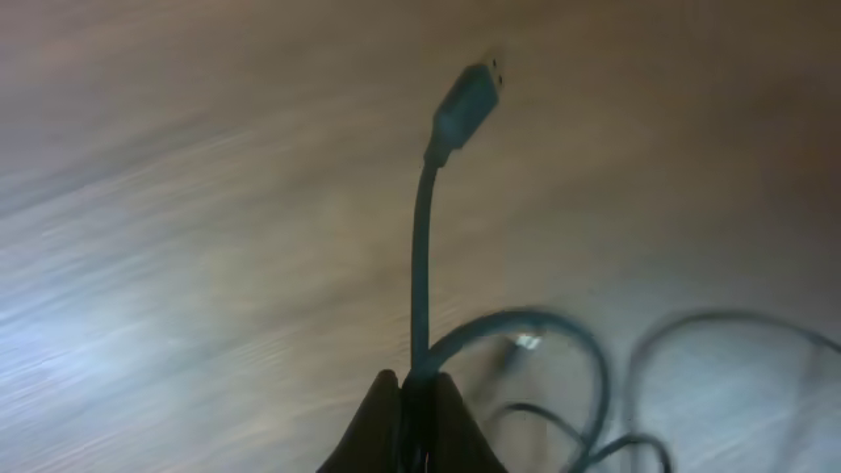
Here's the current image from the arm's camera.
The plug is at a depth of 8.8 inches.
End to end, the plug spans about 2.8 inches.
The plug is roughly 0.9 inches across.
